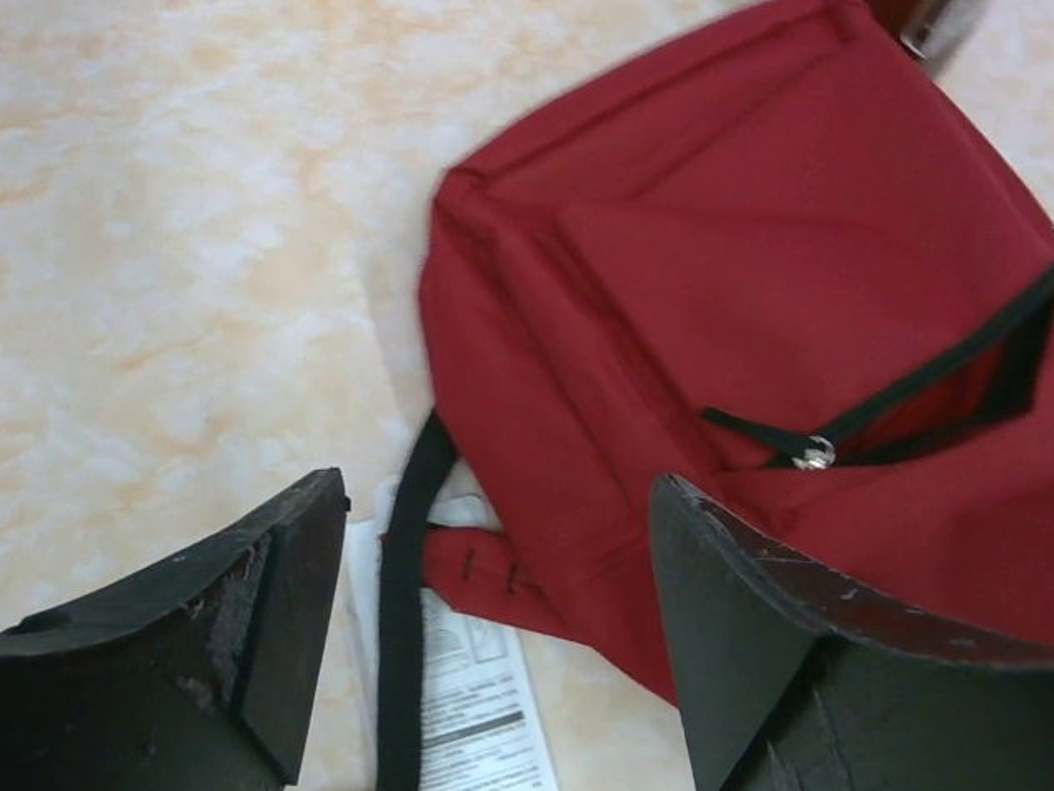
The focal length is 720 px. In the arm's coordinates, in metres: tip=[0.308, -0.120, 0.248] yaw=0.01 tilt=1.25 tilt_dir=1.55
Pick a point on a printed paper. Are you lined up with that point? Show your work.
Printed paper: at (473, 701)
Going straight down, the gripper lands at: (455, 602)
Offset right in the picture ≈ 0.011 m
Offset up in the picture ≈ -0.045 m
Picture right, in the arm's axes = (cos(yaw), sin(yaw)) = (cos(0.01), sin(0.01)) = (1.000, 0.010)
Picture up, in the arm's axes = (-sin(yaw), cos(yaw)) = (-0.010, 1.000)
Move = offset right × picture right + offset up × picture up = 0.011 × (1.000, 0.010) + (-0.045) × (-0.010, 1.000) = (0.011, -0.045) m
Goal = tip + move = (0.308, -0.120) + (0.011, -0.045) = (0.319, -0.165) m
Distance to move = √(0.011² + (-0.045)²) = 0.046 m
Lined up (within 0.02 m)? 0.046 ≥ 0.02, so no
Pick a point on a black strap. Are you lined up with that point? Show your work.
Black strap: at (403, 601)
Going straight down, the gripper lands at: (455, 602)
Offset right in the picture ≈ -0.024 m
Offset up in the picture ≈ -0.001 m
Picture right, in the arm's axes = (cos(yaw), sin(yaw)) = (cos(0.01), sin(0.01)) = (1.000, 0.010)
Picture up, in the arm's axes = (-sin(yaw), cos(yaw)) = (-0.010, 1.000)
Move = offset right × picture right + offset up × picture up = -0.024 × (1.000, 0.010) + (-0.001) × (-0.010, 1.000) = (-0.024, -0.001) m
Goal = tip + move = (0.308, -0.120) + (-0.024, -0.001) = (0.284, -0.121) m
Distance to move = √((-0.024)² + (-0.001)²) = 0.024 m
Lined up (within 0.02 m)? 0.024 ≥ 0.02, so no
